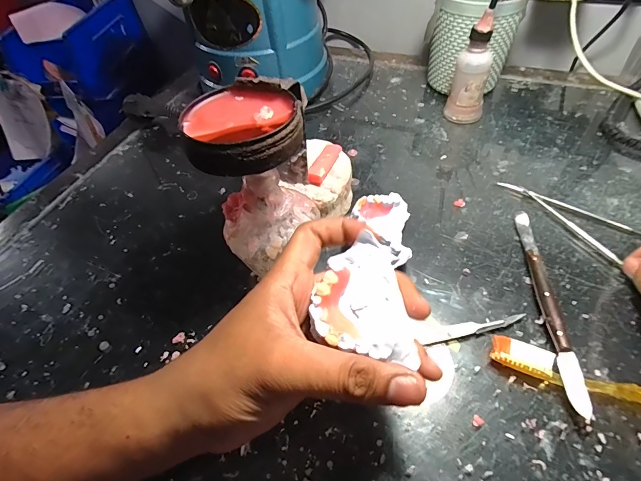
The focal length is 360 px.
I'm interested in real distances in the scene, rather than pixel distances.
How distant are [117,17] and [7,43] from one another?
0.572 feet

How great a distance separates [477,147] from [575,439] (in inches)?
11.33

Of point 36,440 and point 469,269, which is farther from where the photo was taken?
point 469,269

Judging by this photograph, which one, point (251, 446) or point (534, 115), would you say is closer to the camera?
point (251, 446)

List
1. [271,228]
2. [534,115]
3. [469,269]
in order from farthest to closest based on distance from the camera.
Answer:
[534,115] > [469,269] > [271,228]

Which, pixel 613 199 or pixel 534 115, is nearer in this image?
pixel 613 199

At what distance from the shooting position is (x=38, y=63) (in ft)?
1.92

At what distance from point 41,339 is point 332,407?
23.3 cm

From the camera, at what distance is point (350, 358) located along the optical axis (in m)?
0.16

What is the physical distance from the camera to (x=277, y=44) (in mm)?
406

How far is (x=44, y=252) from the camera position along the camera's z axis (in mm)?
342

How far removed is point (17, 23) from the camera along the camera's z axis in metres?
0.55

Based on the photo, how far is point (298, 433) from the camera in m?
0.23

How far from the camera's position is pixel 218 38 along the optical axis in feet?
1.33

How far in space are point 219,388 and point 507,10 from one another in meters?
0.44

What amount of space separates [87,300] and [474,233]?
13.40 inches

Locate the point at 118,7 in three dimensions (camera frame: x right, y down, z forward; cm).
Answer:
(-35.2, -40.5, 62.8)

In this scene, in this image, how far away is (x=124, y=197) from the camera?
383 millimetres

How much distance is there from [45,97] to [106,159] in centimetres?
25.6

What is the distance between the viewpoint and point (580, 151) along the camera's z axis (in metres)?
0.39

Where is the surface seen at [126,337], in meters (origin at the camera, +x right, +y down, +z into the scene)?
(-0.150, 0.075, 0.280)

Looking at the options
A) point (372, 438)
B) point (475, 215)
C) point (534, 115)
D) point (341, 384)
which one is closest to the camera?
point (341, 384)

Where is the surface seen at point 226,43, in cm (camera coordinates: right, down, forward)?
(-10.7, -22.3, 41.0)
